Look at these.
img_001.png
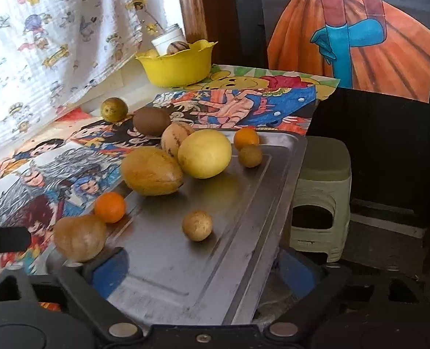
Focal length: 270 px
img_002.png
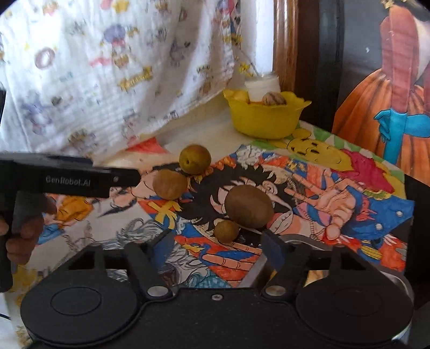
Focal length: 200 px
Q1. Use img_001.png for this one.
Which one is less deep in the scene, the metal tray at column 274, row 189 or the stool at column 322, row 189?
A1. Going with the metal tray.

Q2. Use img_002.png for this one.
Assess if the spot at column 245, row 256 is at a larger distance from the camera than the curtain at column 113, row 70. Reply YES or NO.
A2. NO

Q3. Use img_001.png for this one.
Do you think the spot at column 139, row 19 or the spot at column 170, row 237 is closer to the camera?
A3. That's the spot at column 170, row 237.

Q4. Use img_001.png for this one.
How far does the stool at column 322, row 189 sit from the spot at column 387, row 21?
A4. About 583 mm.

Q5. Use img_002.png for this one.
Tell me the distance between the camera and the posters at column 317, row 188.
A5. I'd say 302 mm.

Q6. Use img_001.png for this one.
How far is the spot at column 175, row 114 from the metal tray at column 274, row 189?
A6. Approximately 312 mm.

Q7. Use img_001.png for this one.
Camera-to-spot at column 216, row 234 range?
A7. About 235 mm.

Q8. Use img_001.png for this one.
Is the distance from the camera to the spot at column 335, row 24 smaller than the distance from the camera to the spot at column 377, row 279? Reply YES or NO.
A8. NO

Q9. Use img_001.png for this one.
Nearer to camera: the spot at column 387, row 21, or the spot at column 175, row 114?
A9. The spot at column 175, row 114, by the look of it.

